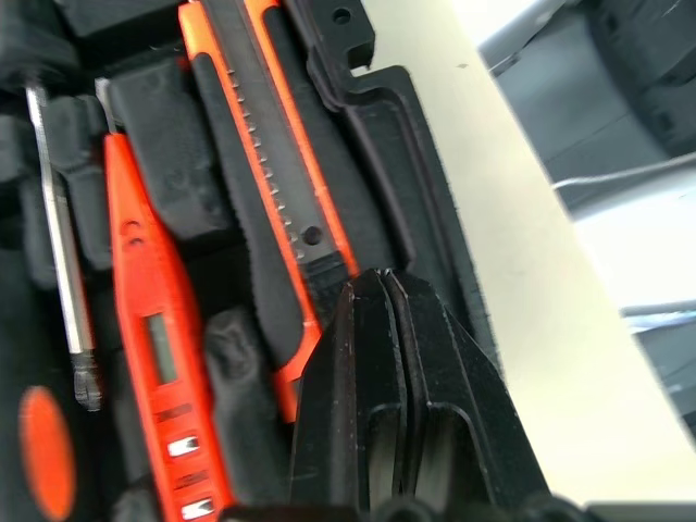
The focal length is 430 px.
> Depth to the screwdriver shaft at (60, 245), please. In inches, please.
4.4 in
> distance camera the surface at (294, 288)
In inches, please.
4.1 in
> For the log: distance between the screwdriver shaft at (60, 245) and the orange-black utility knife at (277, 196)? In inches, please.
2.3 in
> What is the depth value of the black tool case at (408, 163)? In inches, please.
4.1 in
